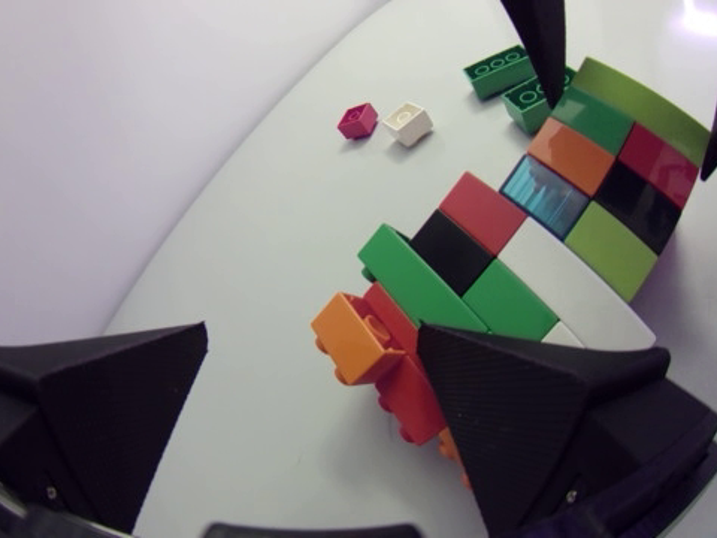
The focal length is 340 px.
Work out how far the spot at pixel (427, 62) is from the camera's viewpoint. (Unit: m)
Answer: It's about 0.352 m away.
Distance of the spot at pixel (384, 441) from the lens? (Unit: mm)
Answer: The depth is 156 mm.
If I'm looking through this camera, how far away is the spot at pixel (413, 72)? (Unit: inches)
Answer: 14.0 in from the camera.
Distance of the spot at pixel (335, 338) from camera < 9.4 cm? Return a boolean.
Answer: false
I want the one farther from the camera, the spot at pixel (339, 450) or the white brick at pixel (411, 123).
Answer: Probably the white brick at pixel (411, 123).
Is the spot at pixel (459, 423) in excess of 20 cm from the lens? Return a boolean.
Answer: false
